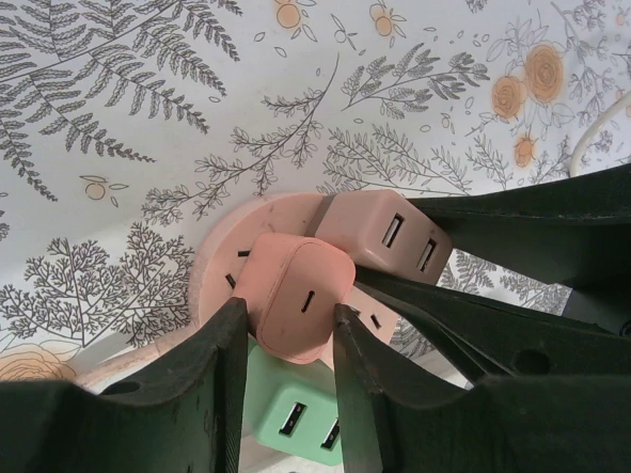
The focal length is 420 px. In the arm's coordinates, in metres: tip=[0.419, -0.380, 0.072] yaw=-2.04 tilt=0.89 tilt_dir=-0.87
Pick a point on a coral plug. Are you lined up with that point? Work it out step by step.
Coral plug: at (295, 282)
Where the gripper would land if it went straight down: (288, 309)
Offset right in the picture: about -0.001 m
Offset up in the picture: about 0.011 m
Picture right, in the arm's axes = (cos(yaw), sin(yaw)) = (cos(-2.04), sin(-2.04)) = (-0.452, -0.892)
Picture up, in the arm's axes = (-sin(yaw), cos(yaw)) = (0.892, -0.452)
Move = offset right * picture right + offset up * picture up = -0.001 * (-0.452, -0.892) + 0.011 * (0.892, -0.452) = (0.010, -0.004) m
Target = tip + move = (0.419, -0.380) + (0.010, -0.004) = (0.429, -0.384) m
Length of the move = sqrt(0.010^2 + (-0.004)^2) = 0.011 m
Lined up (within 0.02 m)? 0.011 < 0.02, so yes
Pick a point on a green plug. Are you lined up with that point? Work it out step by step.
Green plug: at (295, 422)
Where the gripper would land if it went straight down: (288, 309)
Offset right in the picture: about -0.002 m
Offset up in the picture: about -0.037 m
Picture right, in the arm's axes = (cos(yaw), sin(yaw)) = (cos(-2.04), sin(-2.04)) = (-0.452, -0.892)
Picture up, in the arm's axes = (-sin(yaw), cos(yaw)) = (0.892, -0.452)
Move = offset right * picture right + offset up * picture up = -0.002 * (-0.452, -0.892) + (-0.037) * (0.892, -0.452) = (-0.032, 0.019) m
Target = tip + move = (0.419, -0.380) + (-0.032, 0.019) = (0.387, -0.361) m
Length of the move = sqrt((-0.032)^2 + 0.019^2) = 0.037 m
Lined up (within 0.02 m)? 0.037 >= 0.02, so no
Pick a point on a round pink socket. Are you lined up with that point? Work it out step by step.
Round pink socket: at (216, 251)
Where the gripper would land if it went straight down: (288, 309)
Offset right in the picture: about -0.017 m
Offset up in the picture: about 0.020 m
Picture right, in the arm's axes = (cos(yaw), sin(yaw)) = (cos(-2.04), sin(-2.04)) = (-0.452, -0.892)
Picture up, in the arm's axes = (-sin(yaw), cos(yaw)) = (0.892, -0.452)
Move = offset right * picture right + offset up * picture up = -0.017 * (-0.452, -0.892) + 0.020 * (0.892, -0.452) = (0.026, 0.006) m
Target = tip + move = (0.419, -0.380) + (0.026, 0.006) = (0.445, -0.374) m
Length of the move = sqrt(0.026^2 + 0.006^2) = 0.027 m
Lined up (within 0.02 m)? 0.027 >= 0.02, so no
